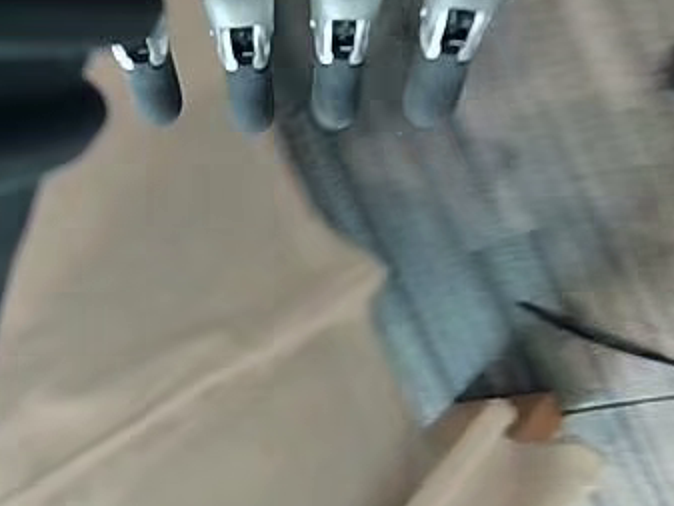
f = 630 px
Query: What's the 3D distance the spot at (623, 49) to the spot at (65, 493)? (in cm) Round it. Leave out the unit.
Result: 57
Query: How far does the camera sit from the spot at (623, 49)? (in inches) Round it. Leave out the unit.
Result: 23
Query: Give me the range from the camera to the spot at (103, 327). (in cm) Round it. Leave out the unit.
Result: 38
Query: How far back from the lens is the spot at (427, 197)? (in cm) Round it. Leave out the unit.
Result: 74
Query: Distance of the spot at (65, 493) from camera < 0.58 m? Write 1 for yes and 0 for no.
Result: 1
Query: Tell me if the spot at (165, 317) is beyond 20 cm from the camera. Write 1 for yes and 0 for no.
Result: 1
